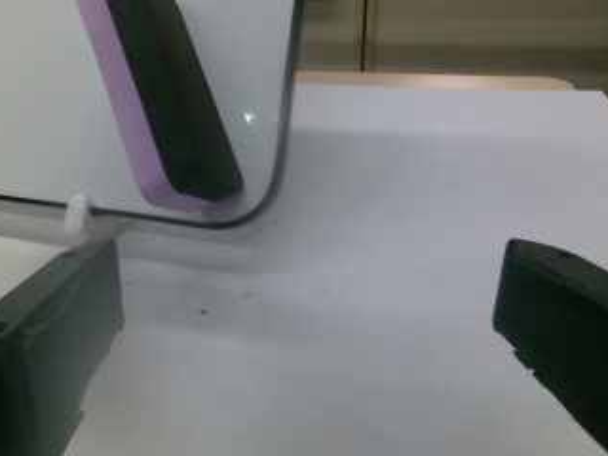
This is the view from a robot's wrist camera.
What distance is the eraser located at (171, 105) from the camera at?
about 15.3 centimeters
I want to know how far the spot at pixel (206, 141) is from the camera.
about 17.1 centimeters
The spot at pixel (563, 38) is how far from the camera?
about 133.9 centimeters
